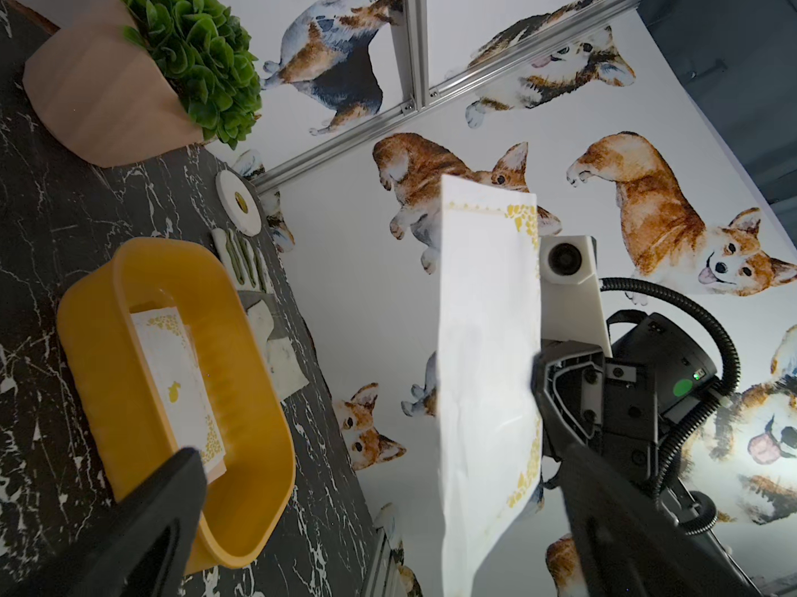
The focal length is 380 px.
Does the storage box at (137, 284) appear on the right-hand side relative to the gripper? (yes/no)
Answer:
no
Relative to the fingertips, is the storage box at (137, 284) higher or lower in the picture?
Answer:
In the picture, the storage box at (137, 284) appears higher than the fingertips.
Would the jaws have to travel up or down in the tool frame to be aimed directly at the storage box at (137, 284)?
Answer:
It's down in the gripper's frame.
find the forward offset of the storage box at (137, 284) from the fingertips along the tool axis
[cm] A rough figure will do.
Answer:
23 cm in the pointing direction.
